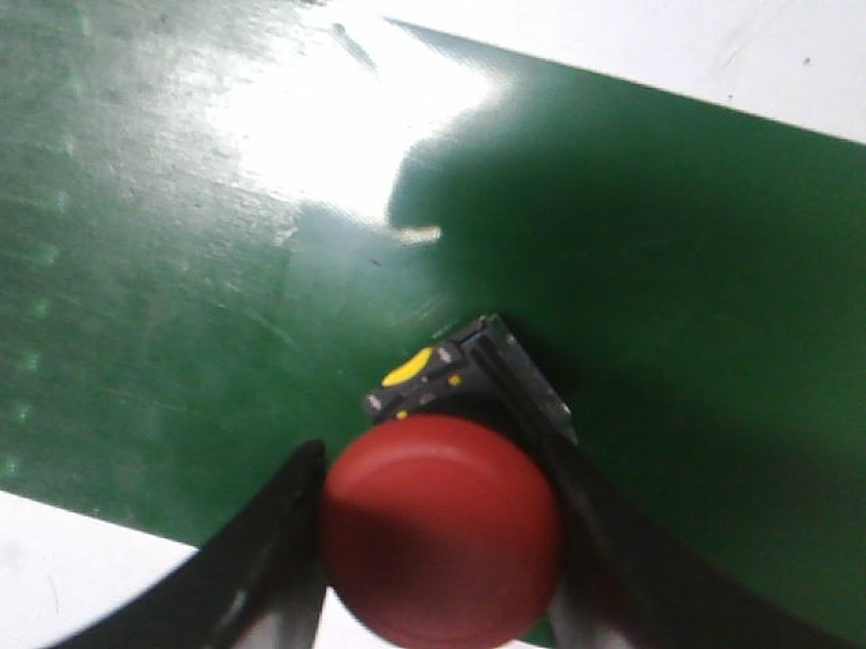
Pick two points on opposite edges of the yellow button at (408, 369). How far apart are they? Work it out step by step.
Actual size ≈ 1.2 cm
Edges: (385, 386), (431, 353)
Size in the image = √((431 − 385)² + (386 − 353)²) = 57 px
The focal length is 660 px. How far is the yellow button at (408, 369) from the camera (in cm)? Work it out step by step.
Distance from the camera = focal length × actual size / size in the image = 660 × 1.2 / 57 = 13.9 cm
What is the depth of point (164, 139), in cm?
16.7
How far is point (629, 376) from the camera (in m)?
0.17
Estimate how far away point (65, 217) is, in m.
0.17
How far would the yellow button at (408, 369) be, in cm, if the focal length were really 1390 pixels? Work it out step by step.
Distance from the camera = focal length × actual size / size in the image = 1390 × 1.2 / 57 = 29.3 cm
